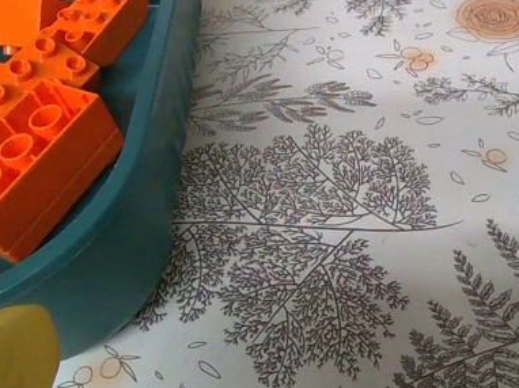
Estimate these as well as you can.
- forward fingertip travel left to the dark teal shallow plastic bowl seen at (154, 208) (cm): 7.1
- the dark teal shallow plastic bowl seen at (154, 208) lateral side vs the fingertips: left
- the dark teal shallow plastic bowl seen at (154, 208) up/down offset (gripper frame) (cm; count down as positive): 2.2
